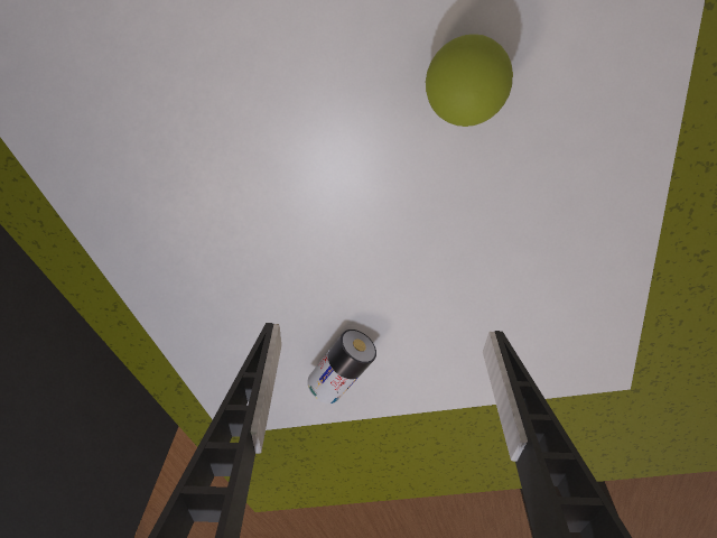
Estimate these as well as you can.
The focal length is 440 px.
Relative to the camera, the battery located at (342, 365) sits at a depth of 346 mm.
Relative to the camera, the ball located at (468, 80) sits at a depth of 204 mm.
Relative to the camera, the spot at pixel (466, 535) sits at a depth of 2426 mm.
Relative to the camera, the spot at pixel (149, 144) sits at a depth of 273 mm.
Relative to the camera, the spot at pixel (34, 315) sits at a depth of 526 mm.
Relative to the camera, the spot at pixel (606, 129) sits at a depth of 257 mm.
